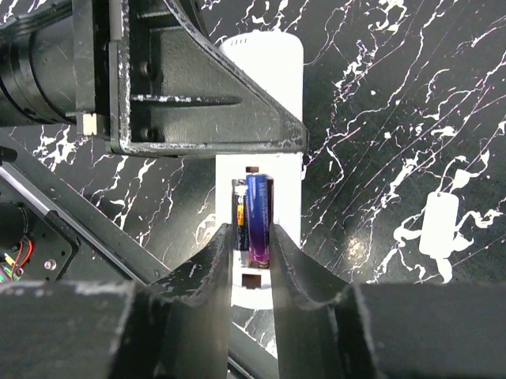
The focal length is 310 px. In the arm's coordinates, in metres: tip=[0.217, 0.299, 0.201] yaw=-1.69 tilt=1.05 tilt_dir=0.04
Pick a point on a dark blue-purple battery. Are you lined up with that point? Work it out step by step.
Dark blue-purple battery: pixel (257, 193)
Going straight down, the gripper lands at: (253, 233)
Error right in the picture ≈ 0.004 m
Error up in the picture ≈ 0.018 m
Picture right, in the arm's axes = (cos(yaw), sin(yaw)) = (cos(-1.69), sin(-1.69)) = (-0.119, -0.993)
Picture up, in the arm's axes = (-sin(yaw), cos(yaw)) = (0.993, -0.119)
Move = error right × picture right + error up × picture up = 0.004 × (-0.119, -0.993) + 0.018 × (0.993, -0.119) = (0.017, -0.006) m
Goal = tip + move = (0.217, 0.299) + (0.017, -0.006) = (0.234, 0.293) m
Distance to move = √(0.017² + (-0.006)²) = 0.018 m
Lined up (within 0.02 m)? 0.018 < 0.02, so yes
